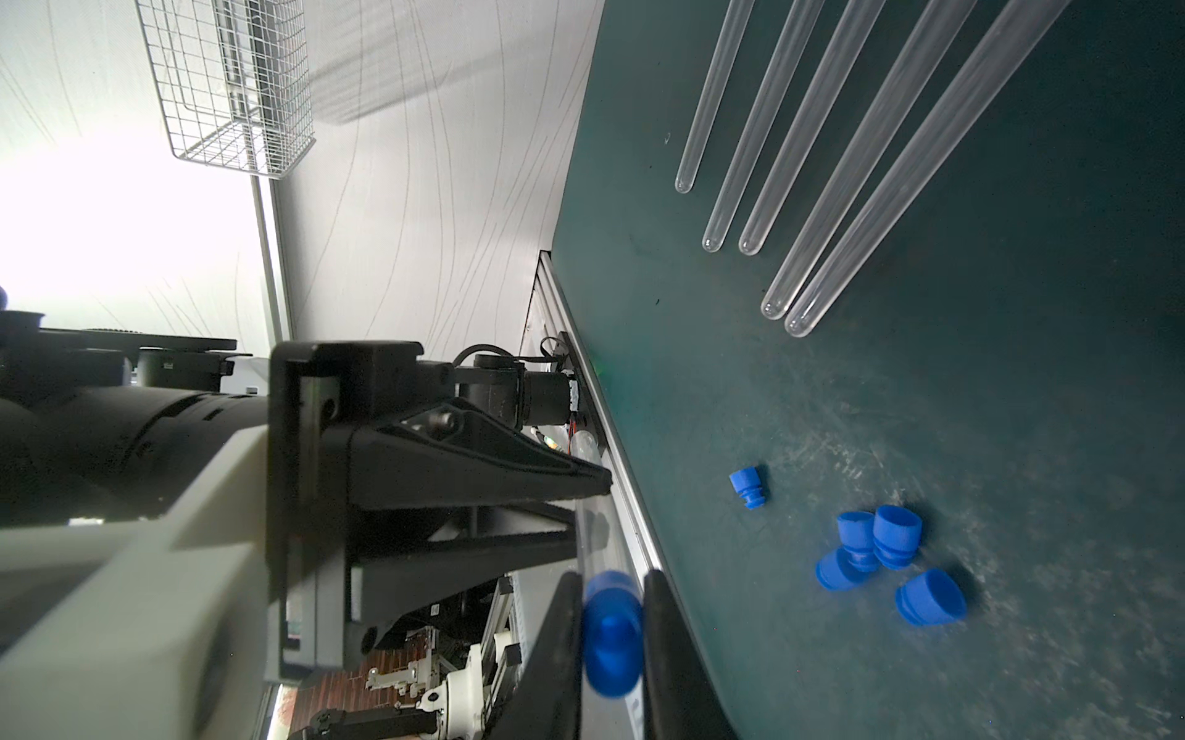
(1) Can u tell how long the blue stopper near x=932, y=602 is
Answer in cm.
Solution: close to 2.2 centimeters
(2) dist the blue stopper near x=932, y=602 to the test tube near x=932, y=145? Answer in cm.
Solution: About 16.7 centimeters, straight-line.
